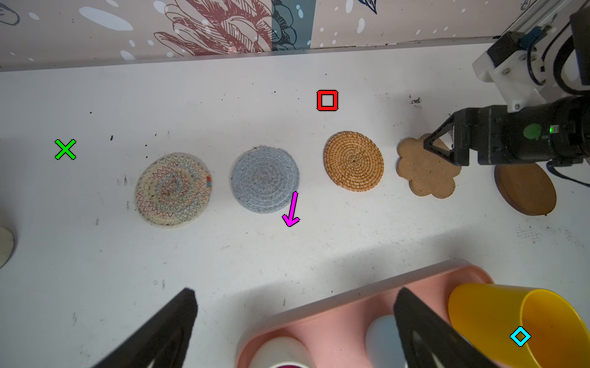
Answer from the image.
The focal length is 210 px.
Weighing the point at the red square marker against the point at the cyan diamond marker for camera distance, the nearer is the point at the cyan diamond marker.
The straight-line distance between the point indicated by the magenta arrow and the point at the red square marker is 23.7 cm.
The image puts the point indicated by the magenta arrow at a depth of 31.4 cm.
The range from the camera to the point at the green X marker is 31.0 cm.
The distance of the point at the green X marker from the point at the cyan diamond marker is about 61.0 cm.
